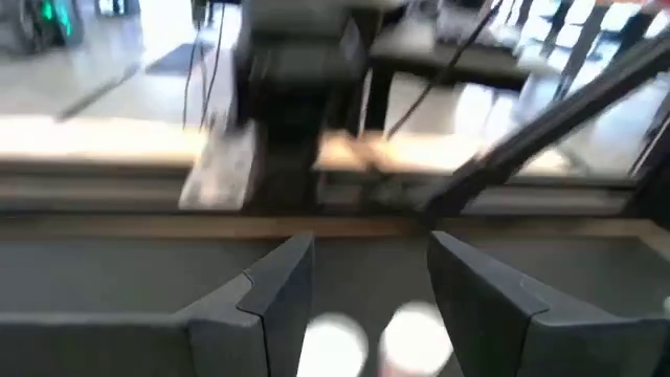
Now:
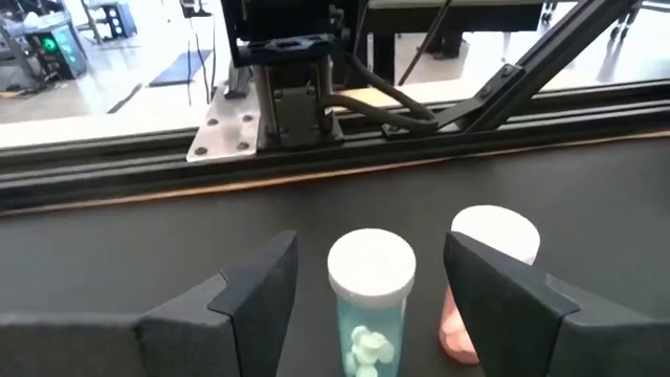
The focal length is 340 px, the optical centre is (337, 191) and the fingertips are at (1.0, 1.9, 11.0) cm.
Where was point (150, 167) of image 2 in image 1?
[141, 201]
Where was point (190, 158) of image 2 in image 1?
[181, 204]
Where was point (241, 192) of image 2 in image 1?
[223, 242]
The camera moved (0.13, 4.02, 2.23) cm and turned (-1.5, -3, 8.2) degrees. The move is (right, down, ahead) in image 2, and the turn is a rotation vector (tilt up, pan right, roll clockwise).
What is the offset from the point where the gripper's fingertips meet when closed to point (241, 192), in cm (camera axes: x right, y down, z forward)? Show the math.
Match in image 1: (223, 242)
Lens distortion: small
Corrected for the turn = (223, 242) rotated by (1.5, 3, -8.2) degrees = (250, 246)
Shift in y = 246 - 192 = 54 px
Pixels from centre = 246 - 191 = 55 px
Depth = (focal length * move down - pixels from centre * move ahead) / shift = (340 * 4.02 - 55 * 2.23) / 54 = (1366.8 - 122.65) / 54 = 1244.15 / 54 = 23.0 cm
Right of the camera = (x - centre x) * depth / focal length = (241 - 337) * 23.0 / 340 = -6.5 cm
Down from the camera = (y - centre y) * depth / focal length = (192 - 191) * 23.0 / 340 = 0.1 cm
From the fingertips = (right, down, depth) - fingertips = (-6.5, 0.1, 23.0) - (1.0, 1.9, 11.0) = (-7.5, -1.8, 12.0) cm
Between the fingers? no
